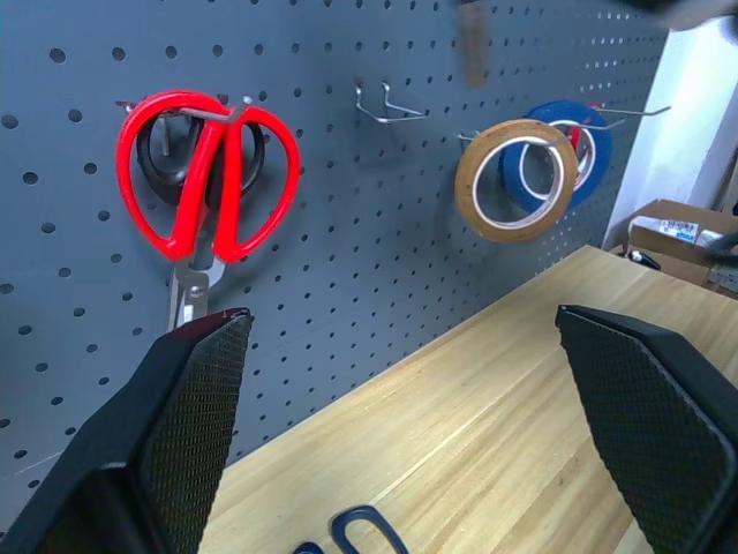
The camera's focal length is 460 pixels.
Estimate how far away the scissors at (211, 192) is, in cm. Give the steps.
Actual size ≈ 8.4 cm
Opposite edges: (132, 220), (299, 161)
Size in pixels = √((299 − 132)² + (220 − 161)²) = 177 px
Distance = focal length × actual size / size in pixels = 460 × 8.4 / 177 = 21.8 cm
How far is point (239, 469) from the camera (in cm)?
32.8
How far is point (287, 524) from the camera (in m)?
0.294
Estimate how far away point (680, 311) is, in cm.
53.6
